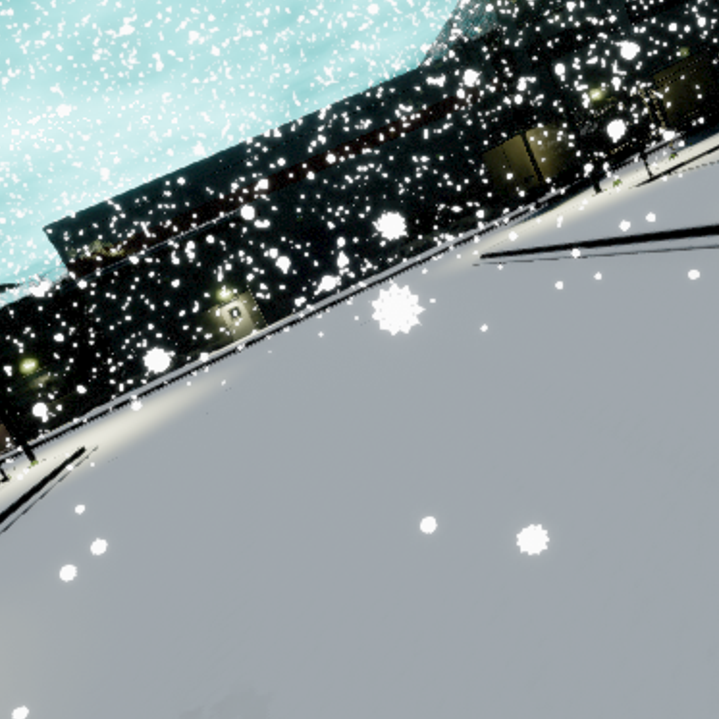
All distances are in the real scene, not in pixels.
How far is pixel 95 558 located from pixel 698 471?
8.31 m

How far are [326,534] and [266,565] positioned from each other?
0.64 meters

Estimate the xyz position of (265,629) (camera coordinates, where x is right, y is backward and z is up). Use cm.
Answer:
(-72, -509, -214)

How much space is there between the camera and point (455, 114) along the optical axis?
4045 centimetres

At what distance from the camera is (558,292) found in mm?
11701

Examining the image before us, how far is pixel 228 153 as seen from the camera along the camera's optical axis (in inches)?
1538

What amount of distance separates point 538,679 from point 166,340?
39.5m

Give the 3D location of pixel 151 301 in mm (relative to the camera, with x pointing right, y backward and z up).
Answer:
(-12754, -40009, 3682)

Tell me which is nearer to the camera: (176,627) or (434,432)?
(176,627)

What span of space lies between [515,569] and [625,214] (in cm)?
1365

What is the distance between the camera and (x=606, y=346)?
7494 millimetres

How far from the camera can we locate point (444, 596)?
4290 millimetres

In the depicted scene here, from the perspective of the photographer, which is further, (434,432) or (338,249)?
(338,249)

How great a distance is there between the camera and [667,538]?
3672 mm

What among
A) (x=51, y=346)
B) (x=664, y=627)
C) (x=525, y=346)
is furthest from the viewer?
(x=51, y=346)

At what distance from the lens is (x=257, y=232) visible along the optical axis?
4013 cm

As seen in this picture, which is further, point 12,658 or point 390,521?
point 12,658

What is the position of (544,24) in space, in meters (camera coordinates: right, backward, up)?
(12.64, -40.05, 22.78)

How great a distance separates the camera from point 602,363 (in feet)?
22.9

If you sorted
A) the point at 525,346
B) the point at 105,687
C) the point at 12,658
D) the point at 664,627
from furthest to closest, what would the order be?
1. the point at 525,346
2. the point at 12,658
3. the point at 105,687
4. the point at 664,627

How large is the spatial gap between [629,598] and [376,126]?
40.2 meters

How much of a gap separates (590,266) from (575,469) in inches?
339

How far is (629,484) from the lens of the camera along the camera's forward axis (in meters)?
4.41
